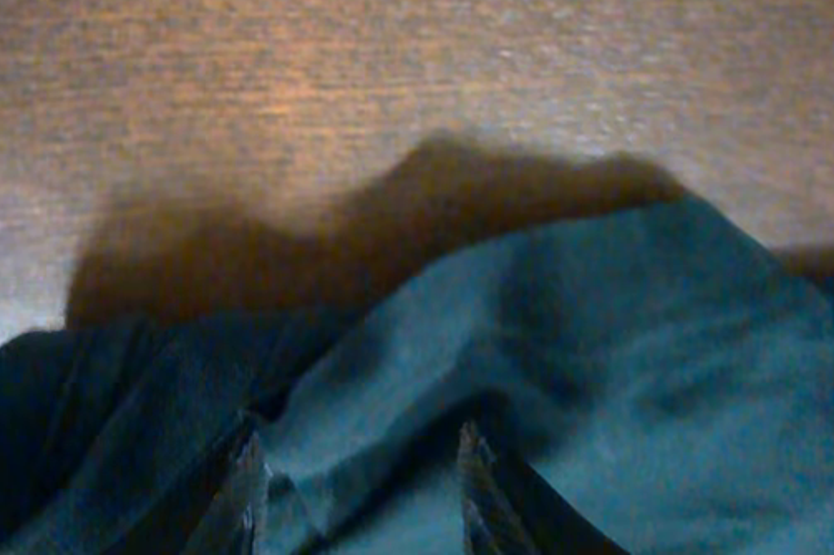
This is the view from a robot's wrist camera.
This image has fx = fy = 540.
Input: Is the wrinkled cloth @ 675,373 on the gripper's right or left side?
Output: Looks like right.
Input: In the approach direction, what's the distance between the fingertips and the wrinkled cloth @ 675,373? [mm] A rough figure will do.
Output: 23 millimetres more.
